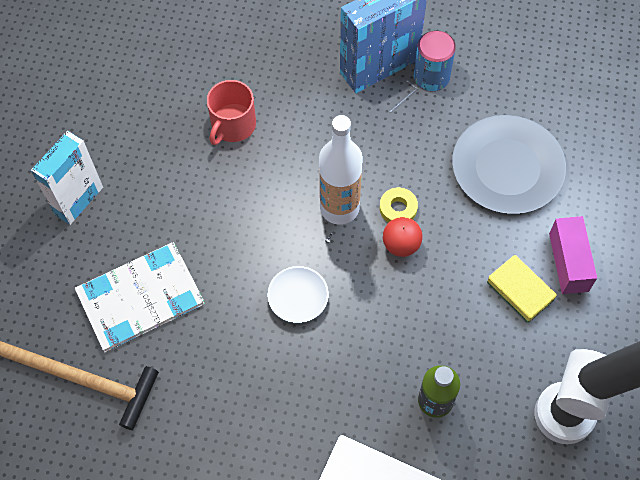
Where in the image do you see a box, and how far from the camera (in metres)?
(378, 39), 1.921 metres

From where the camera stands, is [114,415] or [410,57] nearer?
[114,415]

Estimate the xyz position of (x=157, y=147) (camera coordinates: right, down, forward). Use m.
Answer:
(-0.321, -0.183, 1.994)

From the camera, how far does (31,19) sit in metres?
2.130

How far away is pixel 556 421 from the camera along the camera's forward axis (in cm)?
171.6

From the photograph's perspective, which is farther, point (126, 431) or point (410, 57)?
point (410, 57)

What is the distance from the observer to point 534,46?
209.0 centimetres

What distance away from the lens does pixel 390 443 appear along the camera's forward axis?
1737 millimetres

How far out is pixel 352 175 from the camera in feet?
5.763

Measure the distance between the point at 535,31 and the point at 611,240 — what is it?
1.617 ft

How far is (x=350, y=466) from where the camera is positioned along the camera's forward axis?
170.9 centimetres

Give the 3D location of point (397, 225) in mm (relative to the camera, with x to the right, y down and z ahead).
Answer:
(141, -26, 1842)

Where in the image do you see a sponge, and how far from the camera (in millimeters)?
[521, 288], 1831 millimeters

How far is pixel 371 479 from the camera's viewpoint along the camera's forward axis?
1.699m

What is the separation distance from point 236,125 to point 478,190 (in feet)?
1.579

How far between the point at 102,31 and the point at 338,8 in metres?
0.498

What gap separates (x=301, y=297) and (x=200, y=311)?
186 mm

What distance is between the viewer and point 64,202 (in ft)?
6.092

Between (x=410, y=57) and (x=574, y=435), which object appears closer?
(x=574, y=435)
